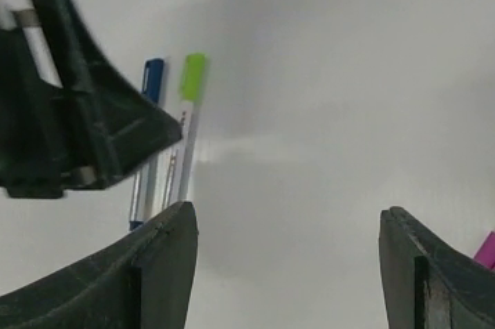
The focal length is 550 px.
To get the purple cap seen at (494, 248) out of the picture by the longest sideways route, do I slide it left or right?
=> Left.
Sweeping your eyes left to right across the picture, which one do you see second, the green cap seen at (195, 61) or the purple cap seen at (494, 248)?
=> The purple cap.
